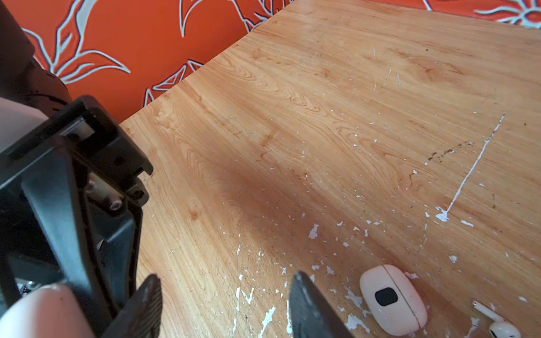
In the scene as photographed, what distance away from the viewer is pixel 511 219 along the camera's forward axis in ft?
1.073

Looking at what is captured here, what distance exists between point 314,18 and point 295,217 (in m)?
0.523

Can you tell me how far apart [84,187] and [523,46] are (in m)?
0.625

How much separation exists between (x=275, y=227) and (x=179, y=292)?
14.7 cm

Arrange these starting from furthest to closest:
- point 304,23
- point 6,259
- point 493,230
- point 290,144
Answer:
point 304,23 > point 290,144 > point 493,230 > point 6,259

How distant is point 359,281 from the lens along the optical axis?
315 mm

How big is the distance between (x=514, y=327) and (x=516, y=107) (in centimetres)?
27.2

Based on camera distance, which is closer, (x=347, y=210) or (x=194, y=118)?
(x=347, y=210)

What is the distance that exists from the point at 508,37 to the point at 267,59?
41.5cm

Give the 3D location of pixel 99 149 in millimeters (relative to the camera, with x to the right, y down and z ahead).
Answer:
(-105, -11, 143)

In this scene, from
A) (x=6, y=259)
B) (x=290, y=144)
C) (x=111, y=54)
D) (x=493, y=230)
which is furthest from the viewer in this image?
(x=111, y=54)

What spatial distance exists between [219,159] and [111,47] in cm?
36.8

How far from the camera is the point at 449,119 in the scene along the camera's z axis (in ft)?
1.349

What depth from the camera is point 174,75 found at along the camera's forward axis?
0.656m

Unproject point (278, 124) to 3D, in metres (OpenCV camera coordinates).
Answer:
(0.012, -0.077, 0.472)

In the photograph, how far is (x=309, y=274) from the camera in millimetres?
326

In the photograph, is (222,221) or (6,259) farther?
(222,221)

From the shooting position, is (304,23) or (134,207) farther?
(304,23)

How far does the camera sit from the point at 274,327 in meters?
0.301

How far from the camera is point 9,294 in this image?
92mm

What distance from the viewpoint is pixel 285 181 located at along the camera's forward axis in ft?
1.319

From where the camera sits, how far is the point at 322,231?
35.0cm

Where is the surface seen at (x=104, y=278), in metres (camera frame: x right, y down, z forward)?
(-0.071, 0.043, 0.105)
